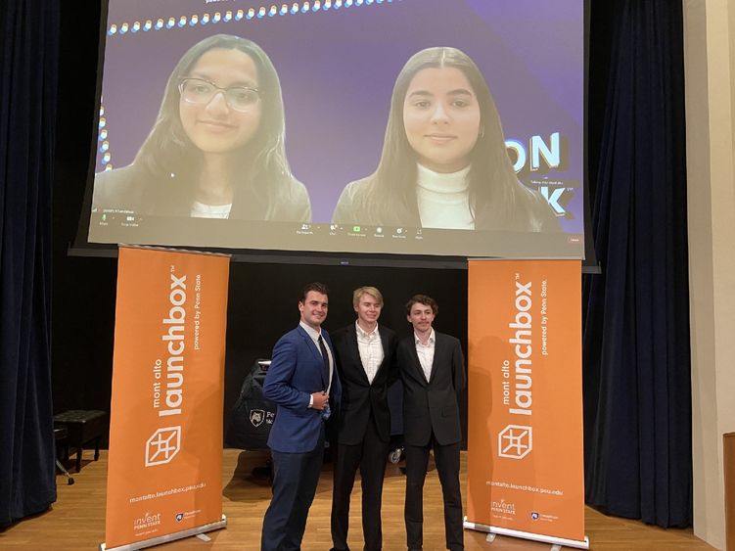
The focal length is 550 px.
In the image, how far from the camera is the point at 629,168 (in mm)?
3982

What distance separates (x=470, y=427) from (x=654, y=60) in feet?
9.70

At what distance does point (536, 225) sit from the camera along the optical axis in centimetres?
406

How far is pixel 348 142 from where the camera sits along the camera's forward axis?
409 centimetres

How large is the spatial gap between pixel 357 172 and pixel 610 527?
3.01 metres

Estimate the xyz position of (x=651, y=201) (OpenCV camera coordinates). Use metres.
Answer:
(2.03, -0.53, 3.91)

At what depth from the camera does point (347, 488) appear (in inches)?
115

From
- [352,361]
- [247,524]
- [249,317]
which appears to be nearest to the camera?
[352,361]

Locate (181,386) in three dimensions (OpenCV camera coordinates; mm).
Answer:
(-1099, 654, 3227)

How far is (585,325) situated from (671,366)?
2.23 ft

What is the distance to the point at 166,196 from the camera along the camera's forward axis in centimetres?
387

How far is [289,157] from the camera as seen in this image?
404 cm

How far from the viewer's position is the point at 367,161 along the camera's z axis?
13.4 feet

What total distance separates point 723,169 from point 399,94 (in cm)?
225

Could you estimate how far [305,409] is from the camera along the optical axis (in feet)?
8.91

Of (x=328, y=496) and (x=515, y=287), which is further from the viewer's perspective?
(x=328, y=496)

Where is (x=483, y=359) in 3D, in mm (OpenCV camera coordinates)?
(733, 530, 3438)

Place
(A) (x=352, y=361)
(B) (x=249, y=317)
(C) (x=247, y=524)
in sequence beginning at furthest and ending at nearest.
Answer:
(B) (x=249, y=317) → (C) (x=247, y=524) → (A) (x=352, y=361)

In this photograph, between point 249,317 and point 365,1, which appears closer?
point 365,1

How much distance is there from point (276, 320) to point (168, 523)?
2.34m

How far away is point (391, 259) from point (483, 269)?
0.74m

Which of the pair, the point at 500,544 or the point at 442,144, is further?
the point at 442,144

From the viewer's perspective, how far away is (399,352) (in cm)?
306
